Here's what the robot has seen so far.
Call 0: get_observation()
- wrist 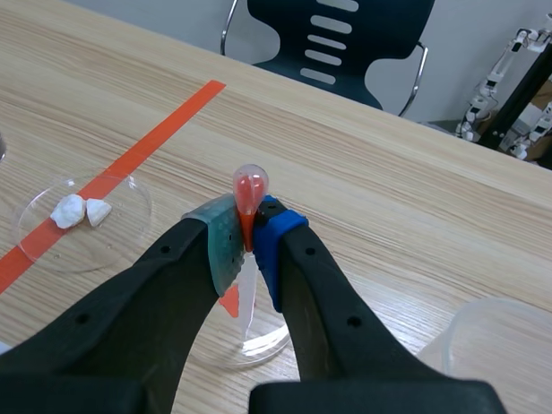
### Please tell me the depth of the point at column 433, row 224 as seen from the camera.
311 mm

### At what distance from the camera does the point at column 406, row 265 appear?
277 mm

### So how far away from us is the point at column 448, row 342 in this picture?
154 mm

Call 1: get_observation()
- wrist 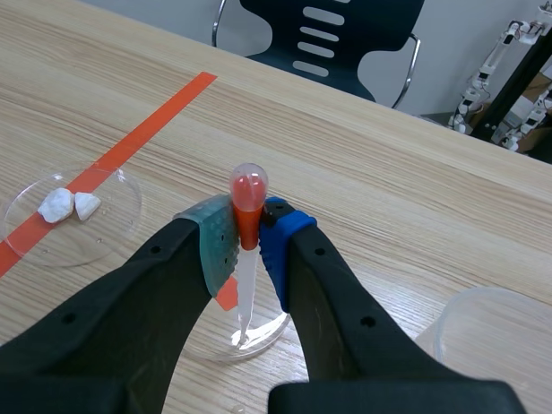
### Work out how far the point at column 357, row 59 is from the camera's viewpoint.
957 mm

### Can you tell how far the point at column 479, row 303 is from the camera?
175 mm

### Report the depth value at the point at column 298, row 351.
219 mm

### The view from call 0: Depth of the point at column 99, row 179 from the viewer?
289 mm

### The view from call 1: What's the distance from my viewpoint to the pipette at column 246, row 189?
93 mm

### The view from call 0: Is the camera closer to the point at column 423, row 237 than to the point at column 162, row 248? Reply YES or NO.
NO

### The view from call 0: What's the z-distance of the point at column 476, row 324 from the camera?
172 mm

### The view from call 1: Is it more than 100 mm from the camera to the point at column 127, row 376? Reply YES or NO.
NO

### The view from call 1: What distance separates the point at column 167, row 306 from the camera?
77 mm

